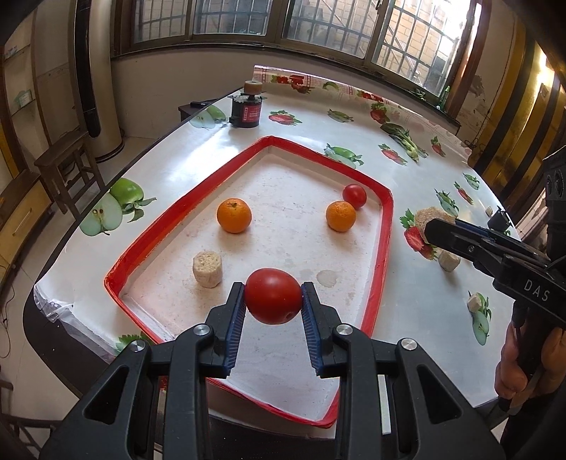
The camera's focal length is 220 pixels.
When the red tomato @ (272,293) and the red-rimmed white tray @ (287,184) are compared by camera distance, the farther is the red-rimmed white tray.
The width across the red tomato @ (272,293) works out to 3.0 cm.
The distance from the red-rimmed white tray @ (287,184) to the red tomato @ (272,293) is 20.7 cm.
